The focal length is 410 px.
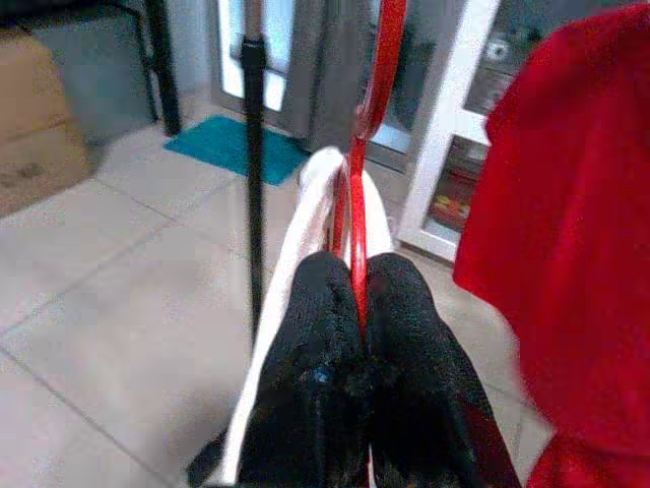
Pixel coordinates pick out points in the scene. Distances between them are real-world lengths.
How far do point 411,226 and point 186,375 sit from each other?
68.0 centimetres

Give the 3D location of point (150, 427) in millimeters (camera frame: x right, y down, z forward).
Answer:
(-346, 374, 814)

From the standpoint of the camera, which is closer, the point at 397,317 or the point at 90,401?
the point at 397,317

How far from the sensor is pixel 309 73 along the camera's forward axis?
1269 mm

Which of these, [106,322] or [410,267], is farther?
[106,322]

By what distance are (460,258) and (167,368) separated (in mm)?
710

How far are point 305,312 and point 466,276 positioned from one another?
0.420 metres

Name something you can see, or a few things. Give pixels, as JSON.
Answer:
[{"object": "red hanger", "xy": [363, 151]}]

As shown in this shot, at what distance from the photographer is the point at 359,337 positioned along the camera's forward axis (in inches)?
2.64

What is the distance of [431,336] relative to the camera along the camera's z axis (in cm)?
6.6

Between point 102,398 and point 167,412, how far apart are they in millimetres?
139

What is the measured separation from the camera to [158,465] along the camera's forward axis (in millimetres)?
771

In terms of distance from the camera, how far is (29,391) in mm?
839

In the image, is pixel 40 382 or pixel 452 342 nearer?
pixel 452 342

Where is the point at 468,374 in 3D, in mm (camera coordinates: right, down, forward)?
(22, 21, 64)

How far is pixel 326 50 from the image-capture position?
1.215 meters

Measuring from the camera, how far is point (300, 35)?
122.1cm

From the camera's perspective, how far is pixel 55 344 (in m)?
0.915
